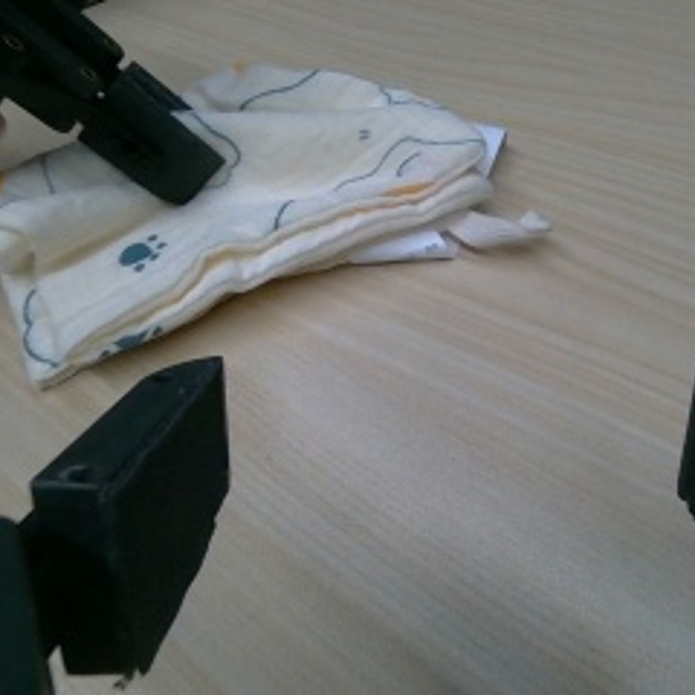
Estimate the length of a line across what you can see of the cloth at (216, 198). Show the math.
Real size ≈ 15.5 cm
Edges: (2, 278), (447, 113)
Apparent size = sqrt((447 - 2)^2 + (278 - 113)^2) = 475 px
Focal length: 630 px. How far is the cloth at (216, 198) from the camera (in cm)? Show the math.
Distance = focal length * real size / apparent size = 630 * 15.5 / 475 = 20.6 cm
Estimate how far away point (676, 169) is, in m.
0.223
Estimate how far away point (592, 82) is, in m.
0.265
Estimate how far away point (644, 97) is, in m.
0.255
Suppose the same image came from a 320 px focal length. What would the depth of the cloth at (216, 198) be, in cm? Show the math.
Distance = focal length * real size / apparent size = 320 * 15.5 / 475 = 10.4 cm
